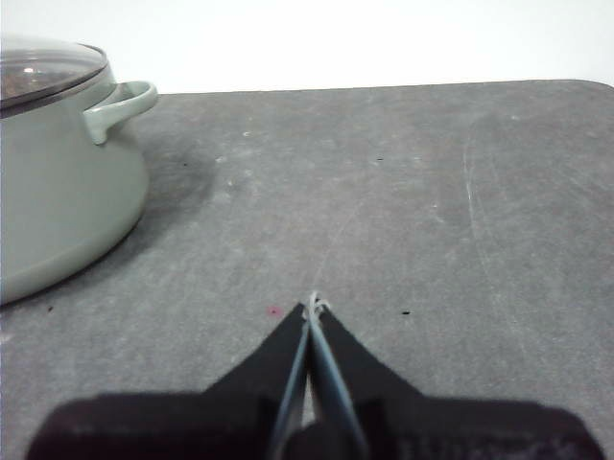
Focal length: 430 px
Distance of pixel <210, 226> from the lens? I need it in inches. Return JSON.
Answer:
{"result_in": 15.2}
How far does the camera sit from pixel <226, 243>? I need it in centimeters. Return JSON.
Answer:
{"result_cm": 36.3}
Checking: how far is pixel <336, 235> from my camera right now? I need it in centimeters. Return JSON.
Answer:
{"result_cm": 36.7}
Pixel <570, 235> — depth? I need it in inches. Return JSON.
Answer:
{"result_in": 13.9}
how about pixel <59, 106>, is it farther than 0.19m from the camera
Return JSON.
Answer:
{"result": true}
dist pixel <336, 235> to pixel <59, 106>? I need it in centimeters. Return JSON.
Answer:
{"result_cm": 21.8}
